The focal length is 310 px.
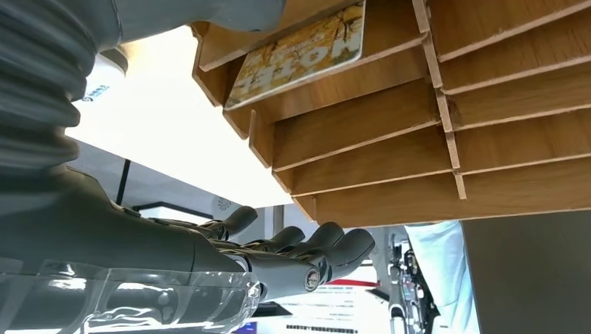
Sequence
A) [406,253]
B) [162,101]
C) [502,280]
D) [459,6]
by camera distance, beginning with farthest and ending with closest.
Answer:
[406,253] → [162,101] → [502,280] → [459,6]

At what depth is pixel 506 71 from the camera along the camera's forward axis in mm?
127

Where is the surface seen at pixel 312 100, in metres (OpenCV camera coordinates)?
(0.010, -0.039, 0.183)

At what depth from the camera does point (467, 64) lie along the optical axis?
136 millimetres

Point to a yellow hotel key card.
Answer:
[296, 56]

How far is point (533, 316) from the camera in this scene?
19.5 centimetres

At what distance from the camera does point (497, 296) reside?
0.682 feet

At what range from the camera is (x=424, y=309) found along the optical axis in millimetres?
1886

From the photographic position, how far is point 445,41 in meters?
0.131

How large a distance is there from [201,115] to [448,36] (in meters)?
0.272

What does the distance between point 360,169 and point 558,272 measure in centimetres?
14.6

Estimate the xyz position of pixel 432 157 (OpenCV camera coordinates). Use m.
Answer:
(0.075, -0.005, 0.173)

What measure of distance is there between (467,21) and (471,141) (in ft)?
0.207

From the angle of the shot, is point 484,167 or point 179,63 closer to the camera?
point 484,167

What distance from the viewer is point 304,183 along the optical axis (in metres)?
0.209

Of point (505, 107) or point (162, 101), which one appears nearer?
point (505, 107)

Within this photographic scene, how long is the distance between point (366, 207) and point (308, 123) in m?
0.068

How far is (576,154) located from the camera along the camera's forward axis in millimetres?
141
